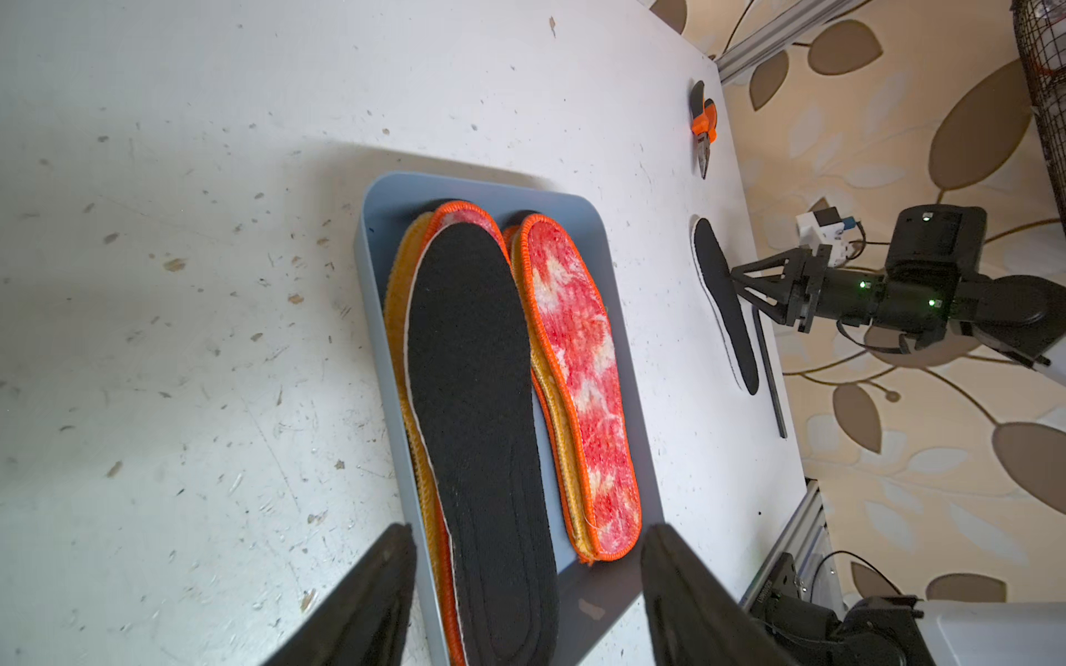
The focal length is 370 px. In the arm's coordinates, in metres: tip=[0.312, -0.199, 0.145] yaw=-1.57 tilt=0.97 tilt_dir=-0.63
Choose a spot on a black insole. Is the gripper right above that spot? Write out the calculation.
Black insole: pixel (468, 334)
Where the gripper would land: (366, 490)
Offset right in the image ≈ 0.032 m
Offset up in the image ≈ 0.074 m
Image right, in the arm's axes = (cos(yaw), sin(yaw)) = (cos(-1.57), sin(-1.57)) = (0.001, -1.000)
Image up, in the arm's axes = (-sin(yaw), cos(yaw)) = (1.000, 0.001)
Move = offset right × image right + offset up × image up = 0.032 × (0.001, -1.000) + 0.074 × (1.000, 0.001) = (0.074, -0.032) m
Target = tip + move = (0.312, -0.199) + (0.074, -0.032) = (0.386, -0.231) m
Distance to move = √(0.074² + (-0.032)²) = 0.081 m
Lined up (within 0.02 m)? 0.081 ≥ 0.02, so no
